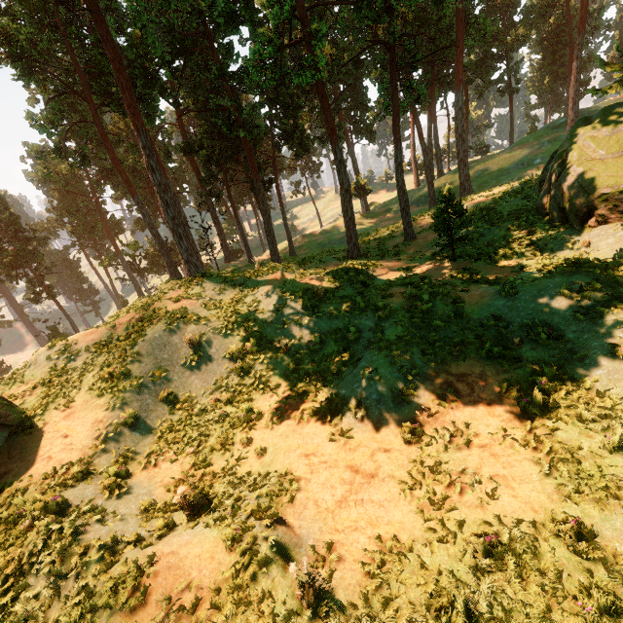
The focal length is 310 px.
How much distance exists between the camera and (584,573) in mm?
4348

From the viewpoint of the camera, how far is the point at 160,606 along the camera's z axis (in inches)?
214

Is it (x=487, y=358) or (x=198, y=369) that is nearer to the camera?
(x=487, y=358)

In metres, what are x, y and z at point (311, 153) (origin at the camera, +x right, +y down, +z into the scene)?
(0.10, -32.82, 64.62)

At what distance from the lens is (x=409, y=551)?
543 cm

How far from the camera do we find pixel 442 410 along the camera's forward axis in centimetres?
814

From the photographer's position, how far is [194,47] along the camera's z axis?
76.9ft

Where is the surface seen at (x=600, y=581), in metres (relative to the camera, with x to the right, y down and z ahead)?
(3.85, 3.60, 4.15)

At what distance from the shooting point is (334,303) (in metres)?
14.0

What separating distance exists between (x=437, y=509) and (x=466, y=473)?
1054mm

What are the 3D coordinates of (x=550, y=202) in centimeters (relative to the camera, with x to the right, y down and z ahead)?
(1065, -484, 1388)

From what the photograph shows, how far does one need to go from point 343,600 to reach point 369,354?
20.2ft

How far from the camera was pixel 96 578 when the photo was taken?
6004 millimetres

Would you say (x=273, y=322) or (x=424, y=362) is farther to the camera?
(x=273, y=322)

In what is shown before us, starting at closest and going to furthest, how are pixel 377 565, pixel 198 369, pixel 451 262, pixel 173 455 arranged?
pixel 377 565 < pixel 173 455 < pixel 198 369 < pixel 451 262

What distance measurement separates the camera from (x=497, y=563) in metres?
4.70

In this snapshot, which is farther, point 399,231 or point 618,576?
point 399,231

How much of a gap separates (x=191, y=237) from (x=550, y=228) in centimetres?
3150

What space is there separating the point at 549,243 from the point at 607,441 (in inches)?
380

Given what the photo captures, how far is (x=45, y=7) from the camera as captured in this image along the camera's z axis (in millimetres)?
23109

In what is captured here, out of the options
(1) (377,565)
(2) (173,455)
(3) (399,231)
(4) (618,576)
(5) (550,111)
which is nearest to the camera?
(4) (618,576)

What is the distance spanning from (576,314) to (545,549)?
608 centimetres

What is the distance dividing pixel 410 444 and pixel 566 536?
3267 mm
